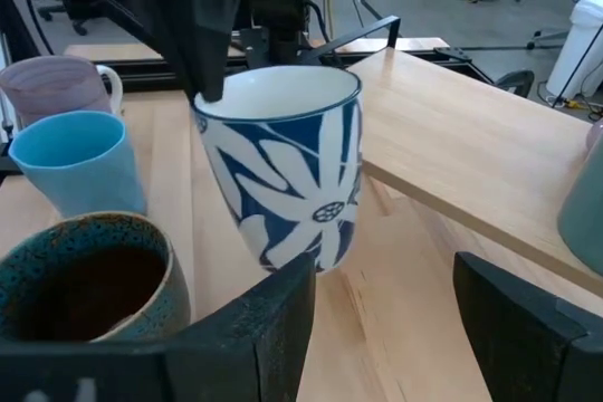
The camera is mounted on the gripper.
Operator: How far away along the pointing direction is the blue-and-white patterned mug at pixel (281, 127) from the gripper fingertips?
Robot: 6.1 centimetres
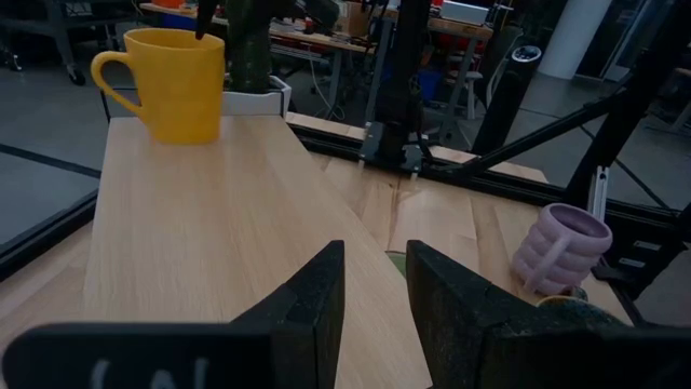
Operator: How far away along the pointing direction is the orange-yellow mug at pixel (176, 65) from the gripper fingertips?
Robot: 23.8 centimetres
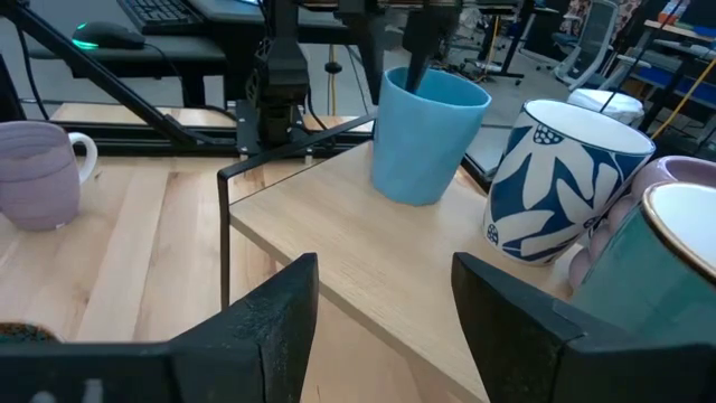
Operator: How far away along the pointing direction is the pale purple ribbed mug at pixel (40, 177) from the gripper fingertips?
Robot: 25.8 centimetres
